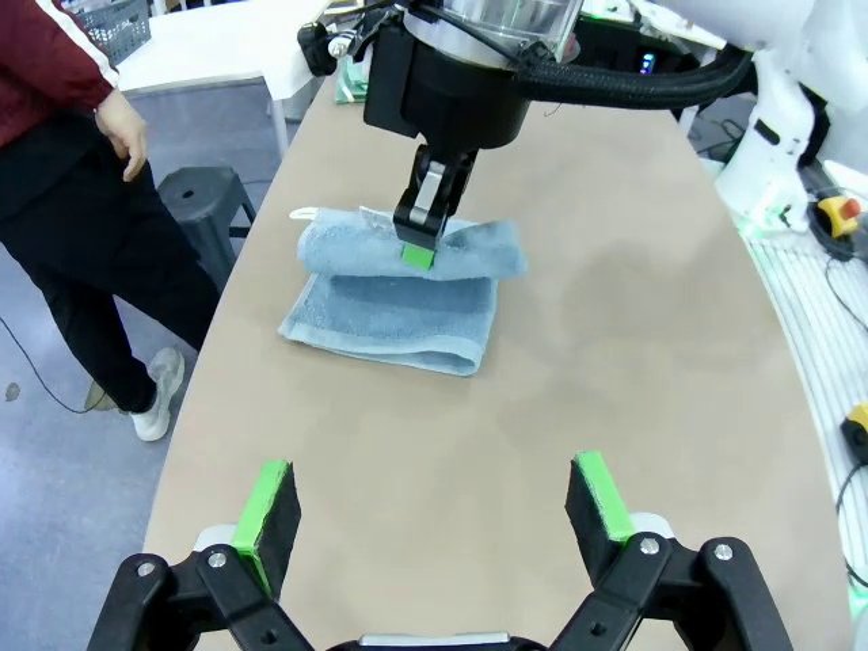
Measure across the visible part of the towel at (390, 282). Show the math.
True size ≈ 17.1 cm
Edge pixels: (305, 268), (495, 300)
Size in pixels = √((495 - 305)² + (300 - 268)²) = 193 px
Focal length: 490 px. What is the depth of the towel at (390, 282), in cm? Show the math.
Distance from the camera = focal length · true size / size in pixels = 490 · 17.1 / 193 = 43.4 cm
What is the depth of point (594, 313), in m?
0.455
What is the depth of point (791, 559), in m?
0.307
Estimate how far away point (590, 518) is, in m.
0.110
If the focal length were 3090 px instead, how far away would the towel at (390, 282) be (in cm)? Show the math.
Distance from the camera = focal length · true size / size in pixels = 3090 · 17.1 / 193 = 273.8 cm
